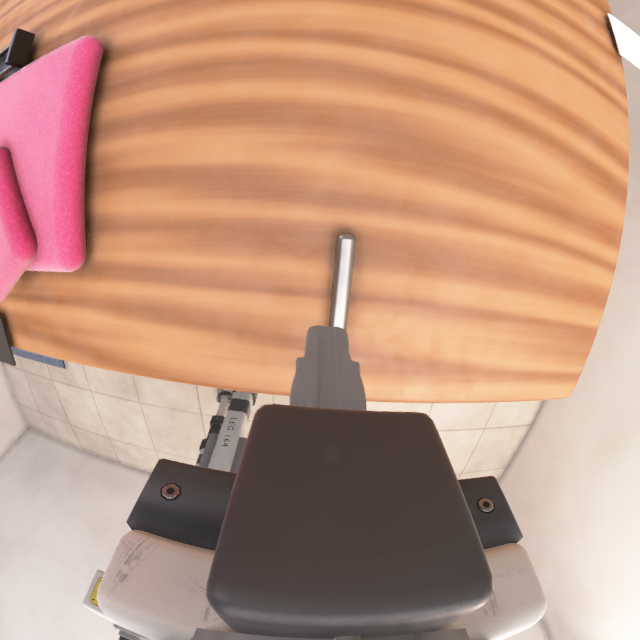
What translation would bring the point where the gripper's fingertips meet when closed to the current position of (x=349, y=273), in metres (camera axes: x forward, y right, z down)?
(0.043, 0.017, -0.044)

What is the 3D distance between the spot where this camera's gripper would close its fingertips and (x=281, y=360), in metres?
0.092

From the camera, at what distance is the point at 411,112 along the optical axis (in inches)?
6.84

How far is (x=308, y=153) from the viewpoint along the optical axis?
0.618ft

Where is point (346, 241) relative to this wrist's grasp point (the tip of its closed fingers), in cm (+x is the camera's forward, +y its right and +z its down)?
(3.4, 1.5, -6.5)

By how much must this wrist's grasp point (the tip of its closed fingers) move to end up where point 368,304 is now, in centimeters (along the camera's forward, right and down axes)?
(6.1, 3.4, -2.3)

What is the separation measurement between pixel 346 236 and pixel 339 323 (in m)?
0.065

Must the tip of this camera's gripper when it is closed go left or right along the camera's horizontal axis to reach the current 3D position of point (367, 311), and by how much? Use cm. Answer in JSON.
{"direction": "right", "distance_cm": 3.3}

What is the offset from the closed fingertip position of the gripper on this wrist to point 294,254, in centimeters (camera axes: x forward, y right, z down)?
(4.8, -2.2, -5.9)

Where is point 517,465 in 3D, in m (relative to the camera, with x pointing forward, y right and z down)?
(1.233, 1.046, 0.771)

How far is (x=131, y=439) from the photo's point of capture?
128.7 centimetres

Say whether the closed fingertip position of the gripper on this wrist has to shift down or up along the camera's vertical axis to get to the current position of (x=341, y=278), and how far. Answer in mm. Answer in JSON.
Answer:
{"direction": "up", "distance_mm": 40}

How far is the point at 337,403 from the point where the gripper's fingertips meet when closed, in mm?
70

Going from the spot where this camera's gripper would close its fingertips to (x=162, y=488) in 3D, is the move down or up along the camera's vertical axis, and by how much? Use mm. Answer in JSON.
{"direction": "down", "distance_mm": 24}

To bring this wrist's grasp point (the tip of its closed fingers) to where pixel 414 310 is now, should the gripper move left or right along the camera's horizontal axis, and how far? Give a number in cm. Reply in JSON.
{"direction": "right", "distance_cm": 7.1}

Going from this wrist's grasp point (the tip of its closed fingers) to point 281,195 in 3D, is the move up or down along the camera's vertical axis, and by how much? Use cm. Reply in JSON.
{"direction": "up", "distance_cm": 9.9}

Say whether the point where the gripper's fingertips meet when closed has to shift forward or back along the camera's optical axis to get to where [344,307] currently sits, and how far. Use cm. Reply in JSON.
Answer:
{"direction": "forward", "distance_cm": 5.2}

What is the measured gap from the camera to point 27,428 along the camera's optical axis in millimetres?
1354
